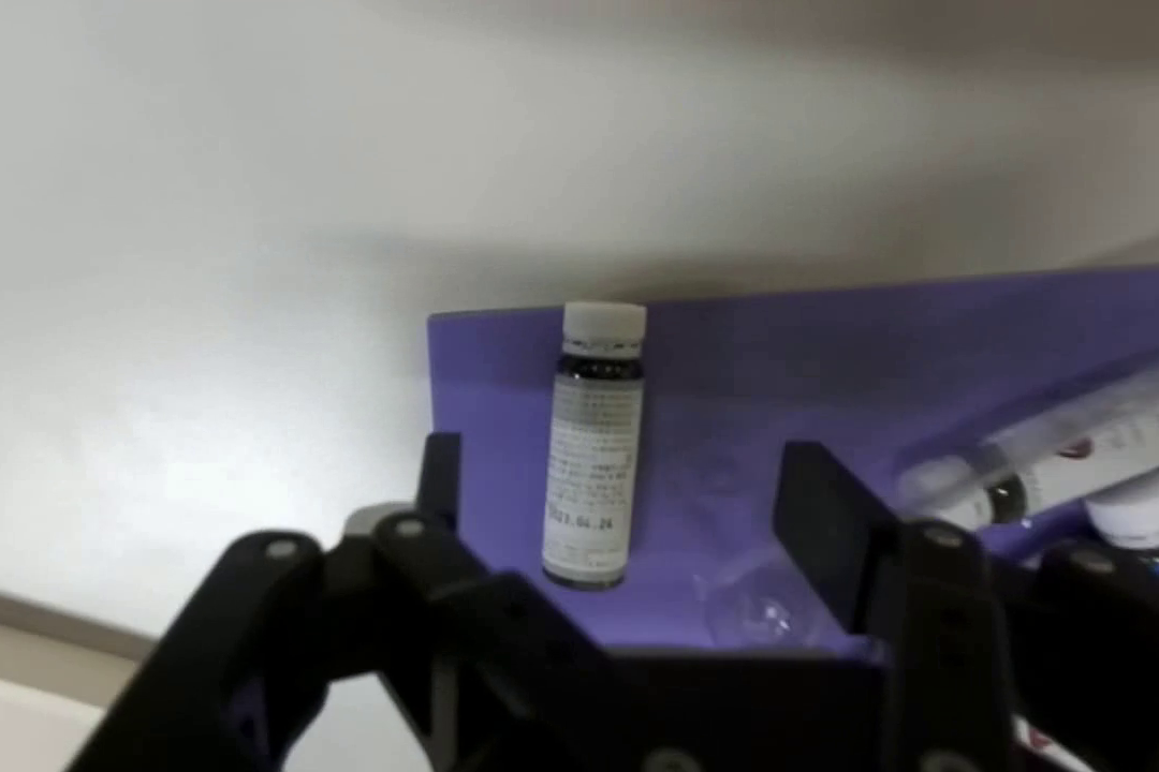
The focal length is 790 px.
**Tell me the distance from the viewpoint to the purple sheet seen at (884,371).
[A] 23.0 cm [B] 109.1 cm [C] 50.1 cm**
[A] 23.0 cm

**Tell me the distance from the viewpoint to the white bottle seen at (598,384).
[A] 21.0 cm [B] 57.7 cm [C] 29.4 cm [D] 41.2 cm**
[A] 21.0 cm

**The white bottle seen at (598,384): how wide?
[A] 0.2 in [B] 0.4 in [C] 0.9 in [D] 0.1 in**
[C] 0.9 in

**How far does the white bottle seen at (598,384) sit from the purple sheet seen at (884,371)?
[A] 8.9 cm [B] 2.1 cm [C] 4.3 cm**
[A] 8.9 cm

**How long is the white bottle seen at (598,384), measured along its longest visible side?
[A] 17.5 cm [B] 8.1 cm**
[B] 8.1 cm

